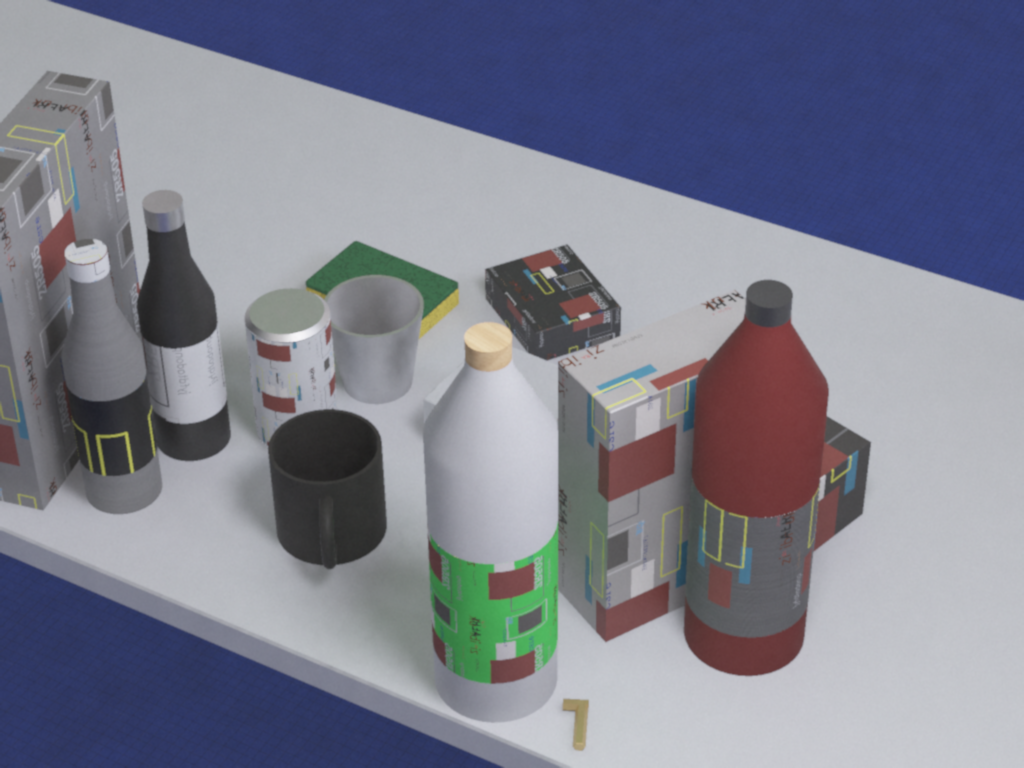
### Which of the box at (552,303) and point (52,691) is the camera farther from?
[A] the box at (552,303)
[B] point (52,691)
B

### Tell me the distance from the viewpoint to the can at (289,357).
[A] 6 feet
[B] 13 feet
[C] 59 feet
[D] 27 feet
A

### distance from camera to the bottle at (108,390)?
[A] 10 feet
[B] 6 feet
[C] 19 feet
B

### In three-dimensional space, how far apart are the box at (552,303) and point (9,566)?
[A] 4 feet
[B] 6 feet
A

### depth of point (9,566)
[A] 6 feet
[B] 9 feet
B

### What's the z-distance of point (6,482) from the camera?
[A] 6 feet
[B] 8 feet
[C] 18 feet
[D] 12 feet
A

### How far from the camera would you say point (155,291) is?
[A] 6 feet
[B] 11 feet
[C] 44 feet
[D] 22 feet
A

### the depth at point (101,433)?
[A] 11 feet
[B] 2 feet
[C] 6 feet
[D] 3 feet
C

